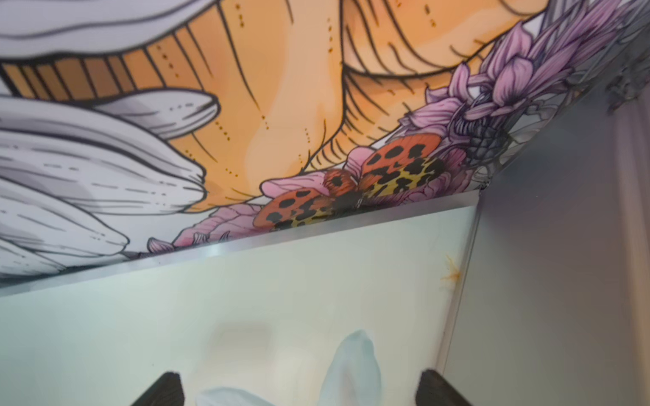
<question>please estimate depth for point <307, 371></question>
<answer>16.6 cm</answer>
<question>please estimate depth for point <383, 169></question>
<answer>19.2 cm</answer>
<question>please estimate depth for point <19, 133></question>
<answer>9.1 cm</answer>
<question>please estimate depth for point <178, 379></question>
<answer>8.4 cm</answer>
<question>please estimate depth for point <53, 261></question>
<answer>15.3 cm</answer>
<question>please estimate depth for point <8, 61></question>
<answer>7.4 cm</answer>
